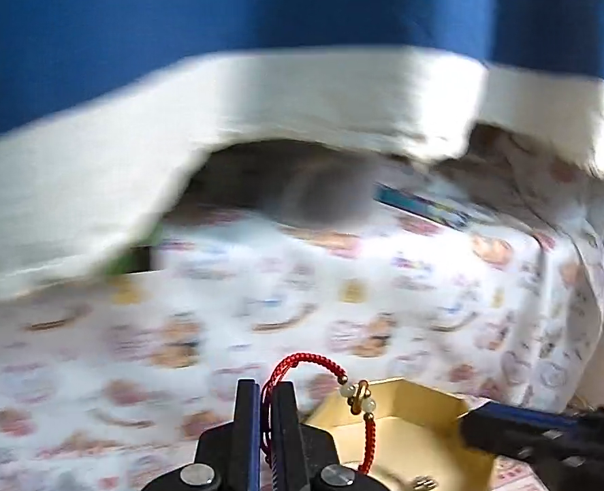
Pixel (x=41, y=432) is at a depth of 212 mm.
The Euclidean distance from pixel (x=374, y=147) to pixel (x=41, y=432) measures 258 mm.
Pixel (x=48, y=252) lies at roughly 103 mm from the camera.
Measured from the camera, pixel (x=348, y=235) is 243 mm away.
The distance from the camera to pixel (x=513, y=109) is 273 mm.
